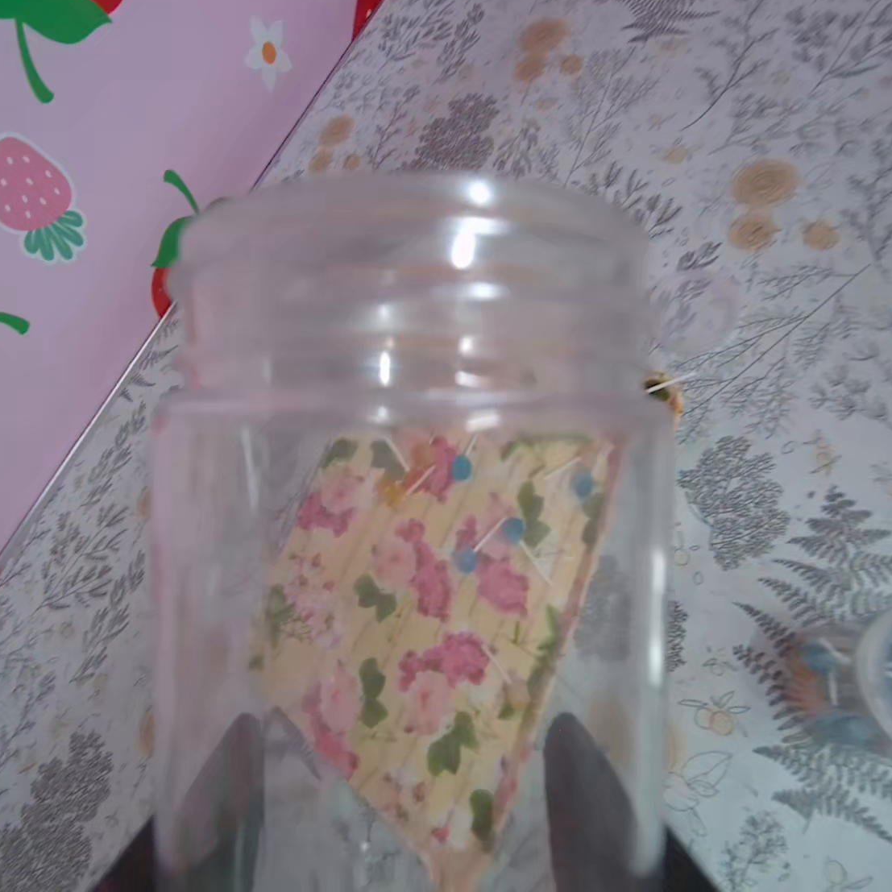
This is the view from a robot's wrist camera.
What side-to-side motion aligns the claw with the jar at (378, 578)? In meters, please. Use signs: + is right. -0.004
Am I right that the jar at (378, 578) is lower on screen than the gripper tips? no
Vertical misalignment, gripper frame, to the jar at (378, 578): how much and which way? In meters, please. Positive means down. -0.041
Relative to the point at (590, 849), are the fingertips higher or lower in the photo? higher
